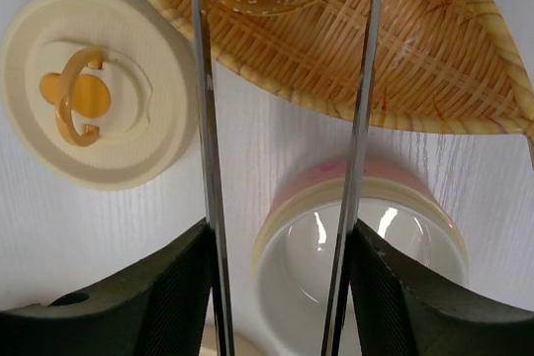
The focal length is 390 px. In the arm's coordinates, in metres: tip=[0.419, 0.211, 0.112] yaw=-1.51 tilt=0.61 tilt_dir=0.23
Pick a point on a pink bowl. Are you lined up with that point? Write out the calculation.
Pink bowl: pixel (404, 239)
Going straight down, the gripper lands at: (298, 160)
Error right in the picture ≈ 0.066 m
Error up in the picture ≈ -0.046 m
Picture right, in the arm's axes = (cos(yaw), sin(yaw)) = (cos(-1.51), sin(-1.51)) = (0.061, -0.998)
Picture up, in the arm's axes = (-sin(yaw), cos(yaw)) = (0.998, 0.061)
Move = error right × picture right + error up × picture up = 0.066 × (0.061, -0.998) + (-0.046) × (0.998, 0.061) = (-0.042, -0.069) m
New position = tip + move = (0.419, 0.211) + (-0.042, -0.069) = (0.377, 0.142) m
Length of the move = √((-0.042)² + (-0.069)²) = 0.081 m
Lined up (within 0.02 m)? 0.081 ≥ 0.02, so no
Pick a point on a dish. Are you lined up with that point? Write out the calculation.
Dish: pixel (438, 55)
Going straight down, the gripper lands at: (298, 160)
Error right in the picture ≈ 0.072 m
Error up in the picture ≈ 0.062 m
Picture right, in the arm's axes = (cos(yaw), sin(yaw)) = (cos(-1.51), sin(-1.51)) = (0.061, -0.998)
Picture up, in the arm's axes = (-sin(yaw), cos(yaw)) = (0.998, 0.061)
Move = error right × picture right + error up × picture up = 0.072 × (0.061, -0.998) + 0.062 × (0.998, 0.061) = (0.066, -0.068) m
New position = tip + move = (0.419, 0.211) + (0.066, -0.068) = (0.485, 0.143) m
Length of the move = √(0.066² + (-0.068)²) = 0.095 m
Lined up (within 0.02 m)? 0.095 ≥ 0.02, so no
